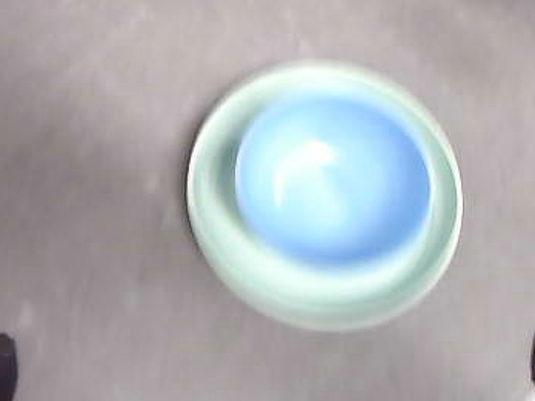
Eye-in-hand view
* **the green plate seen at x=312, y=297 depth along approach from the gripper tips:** 325mm
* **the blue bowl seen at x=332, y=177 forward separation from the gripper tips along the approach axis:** 391mm
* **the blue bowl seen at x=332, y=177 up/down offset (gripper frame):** 110mm down
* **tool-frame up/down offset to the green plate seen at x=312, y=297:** 176mm down
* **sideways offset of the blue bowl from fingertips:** 41mm right
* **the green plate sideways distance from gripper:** 24mm right
